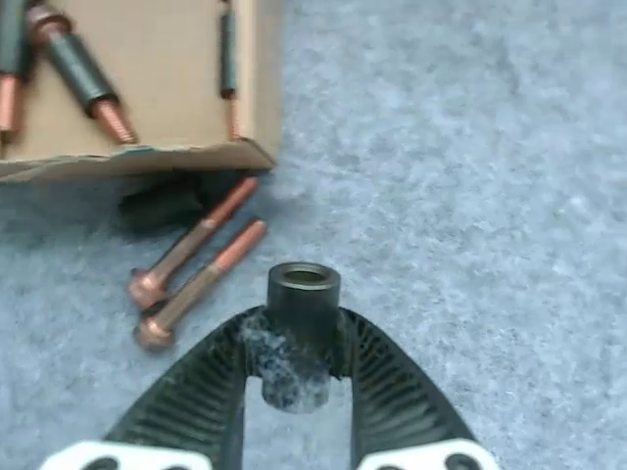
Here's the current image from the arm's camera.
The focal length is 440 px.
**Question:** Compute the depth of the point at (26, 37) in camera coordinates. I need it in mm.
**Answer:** 204

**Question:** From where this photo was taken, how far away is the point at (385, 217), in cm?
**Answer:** 19.6

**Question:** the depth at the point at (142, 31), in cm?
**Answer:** 21.2

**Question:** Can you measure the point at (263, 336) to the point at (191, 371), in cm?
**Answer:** 1.9

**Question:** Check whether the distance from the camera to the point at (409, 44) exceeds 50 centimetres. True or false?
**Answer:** False.

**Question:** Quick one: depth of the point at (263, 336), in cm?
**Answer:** 10.8

